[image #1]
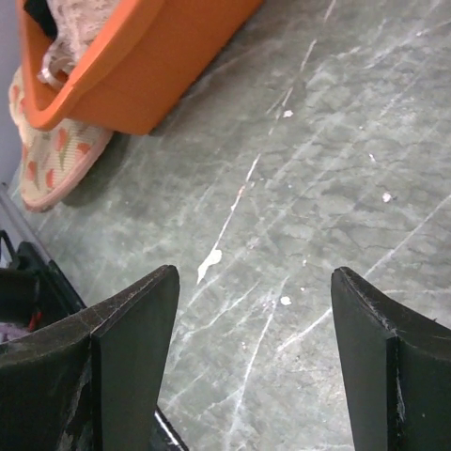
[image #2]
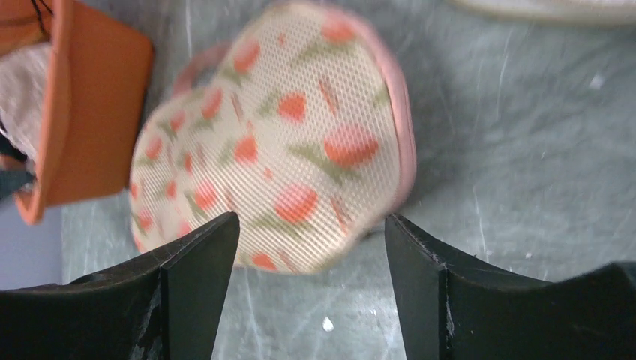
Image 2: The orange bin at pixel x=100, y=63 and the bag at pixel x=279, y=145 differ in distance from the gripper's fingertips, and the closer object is the bag.
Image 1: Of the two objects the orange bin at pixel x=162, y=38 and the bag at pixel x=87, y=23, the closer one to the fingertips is the orange bin.
